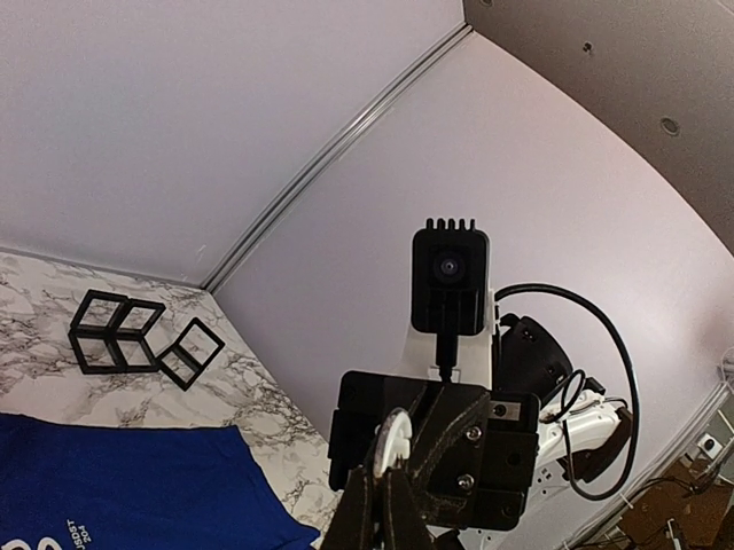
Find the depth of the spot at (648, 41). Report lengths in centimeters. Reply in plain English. In camera coordinates, the spot at (648, 41) has a depth of 122.2 cm.
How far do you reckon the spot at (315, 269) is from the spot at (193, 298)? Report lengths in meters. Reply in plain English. Measured in 3D, the distance from the spot at (315, 269) to the spot at (193, 298) is 0.285 m.
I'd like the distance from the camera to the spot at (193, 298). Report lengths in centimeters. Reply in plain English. The estimated depth of the spot at (193, 298) from the camera is 79.1 cm.
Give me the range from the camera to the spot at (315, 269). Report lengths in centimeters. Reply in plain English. The spot at (315, 269) lies at roughly 86.3 cm from the camera.
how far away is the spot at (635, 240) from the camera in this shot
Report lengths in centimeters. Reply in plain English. The camera is separated from the spot at (635, 240) by 69.0 cm.
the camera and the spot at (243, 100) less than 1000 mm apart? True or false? true
